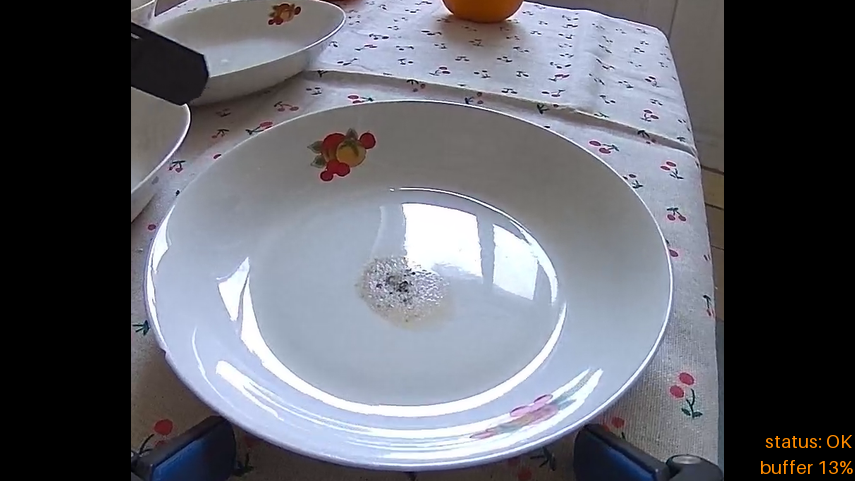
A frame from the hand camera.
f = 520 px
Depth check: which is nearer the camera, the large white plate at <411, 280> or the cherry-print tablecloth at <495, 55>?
The large white plate
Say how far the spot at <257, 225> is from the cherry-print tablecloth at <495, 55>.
268mm
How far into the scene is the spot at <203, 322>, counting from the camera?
162mm
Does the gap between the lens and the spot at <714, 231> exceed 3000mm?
No
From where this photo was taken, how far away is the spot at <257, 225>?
212mm
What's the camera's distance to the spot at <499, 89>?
350mm
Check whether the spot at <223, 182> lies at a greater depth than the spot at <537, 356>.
Yes
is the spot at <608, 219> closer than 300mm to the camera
Yes
